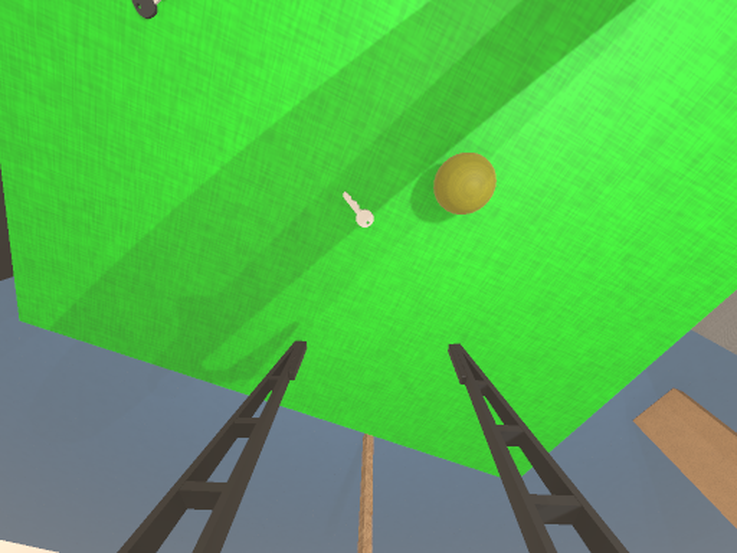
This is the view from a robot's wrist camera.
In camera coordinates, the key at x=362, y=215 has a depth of 325 mm.
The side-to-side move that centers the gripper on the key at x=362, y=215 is 20 mm to the left.
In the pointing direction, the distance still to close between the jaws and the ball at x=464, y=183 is 157 mm.
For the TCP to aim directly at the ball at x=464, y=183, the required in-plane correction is 80 mm to the right and 71 mm up.
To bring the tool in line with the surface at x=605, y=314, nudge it right.
